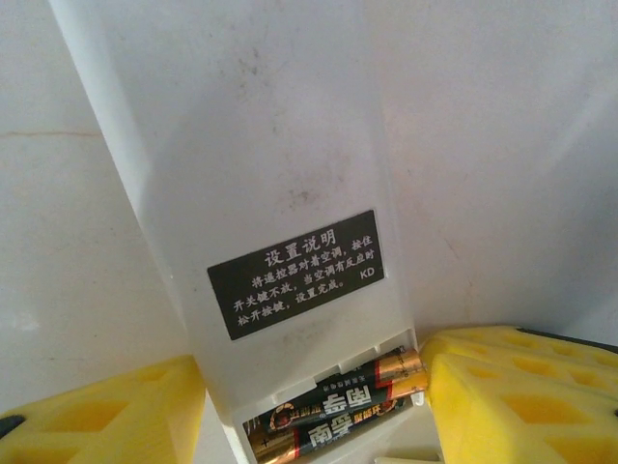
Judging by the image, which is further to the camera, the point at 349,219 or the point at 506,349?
the point at 506,349

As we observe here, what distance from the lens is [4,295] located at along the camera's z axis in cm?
7.7

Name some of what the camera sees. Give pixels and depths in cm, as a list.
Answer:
- white remote control (269, 146): 7.1 cm

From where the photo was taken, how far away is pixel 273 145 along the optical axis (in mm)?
71

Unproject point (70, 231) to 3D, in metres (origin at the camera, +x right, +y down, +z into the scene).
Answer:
(-0.050, 0.000, 0.078)

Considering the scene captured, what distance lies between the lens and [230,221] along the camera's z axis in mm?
72

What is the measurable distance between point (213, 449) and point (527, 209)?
0.407ft

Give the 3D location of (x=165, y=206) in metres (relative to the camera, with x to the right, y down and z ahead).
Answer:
(-0.025, -0.004, 0.067)

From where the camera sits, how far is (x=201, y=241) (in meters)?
0.071

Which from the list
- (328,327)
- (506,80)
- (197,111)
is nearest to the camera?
(197,111)

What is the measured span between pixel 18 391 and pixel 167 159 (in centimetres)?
6.4

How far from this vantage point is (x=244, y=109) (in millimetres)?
67

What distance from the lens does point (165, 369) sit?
0.267 feet

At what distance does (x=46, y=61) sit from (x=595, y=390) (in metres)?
0.141

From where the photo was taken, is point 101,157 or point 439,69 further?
point 439,69

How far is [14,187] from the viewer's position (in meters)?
0.073

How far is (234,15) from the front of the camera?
6.3 centimetres

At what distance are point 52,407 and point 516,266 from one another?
137 mm
